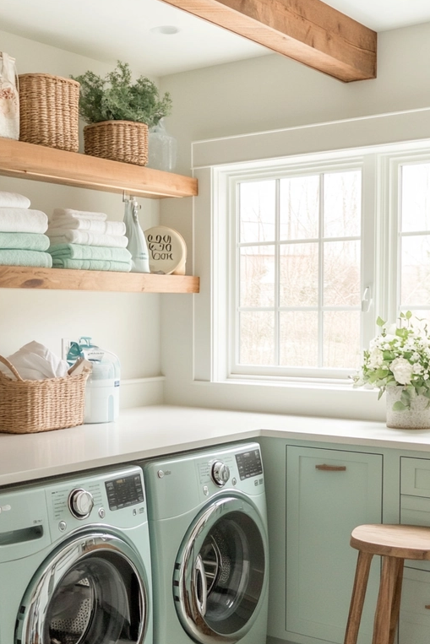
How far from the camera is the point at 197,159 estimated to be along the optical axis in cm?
389

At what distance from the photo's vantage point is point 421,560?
2531 mm

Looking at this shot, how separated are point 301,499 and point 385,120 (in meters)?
1.52

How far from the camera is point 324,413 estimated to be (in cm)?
352

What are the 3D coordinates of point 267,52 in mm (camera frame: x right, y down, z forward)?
(222, -1149, 3665)

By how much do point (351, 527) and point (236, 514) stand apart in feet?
1.34

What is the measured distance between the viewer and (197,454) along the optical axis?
2.77 metres

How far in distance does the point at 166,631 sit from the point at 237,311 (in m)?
1.75

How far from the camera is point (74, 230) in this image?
310 centimetres

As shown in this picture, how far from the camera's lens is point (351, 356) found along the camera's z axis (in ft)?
11.8

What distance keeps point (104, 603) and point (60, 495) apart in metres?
0.39

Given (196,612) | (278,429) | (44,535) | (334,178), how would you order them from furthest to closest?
(334,178) > (278,429) > (196,612) > (44,535)

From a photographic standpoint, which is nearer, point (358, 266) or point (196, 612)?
point (196, 612)

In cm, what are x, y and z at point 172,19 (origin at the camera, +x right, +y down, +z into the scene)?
(-16, -113, 321)

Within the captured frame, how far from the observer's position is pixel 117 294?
3785 millimetres

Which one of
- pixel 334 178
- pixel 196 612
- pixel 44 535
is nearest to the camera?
pixel 44 535

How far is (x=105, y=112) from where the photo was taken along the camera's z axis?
3.31m

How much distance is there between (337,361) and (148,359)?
0.91 m

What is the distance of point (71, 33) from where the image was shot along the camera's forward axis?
10.9 feet

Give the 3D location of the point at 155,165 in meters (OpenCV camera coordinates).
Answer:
(-0.26, -0.68, 3.66)

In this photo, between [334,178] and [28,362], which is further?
[334,178]

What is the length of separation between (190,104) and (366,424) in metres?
1.68
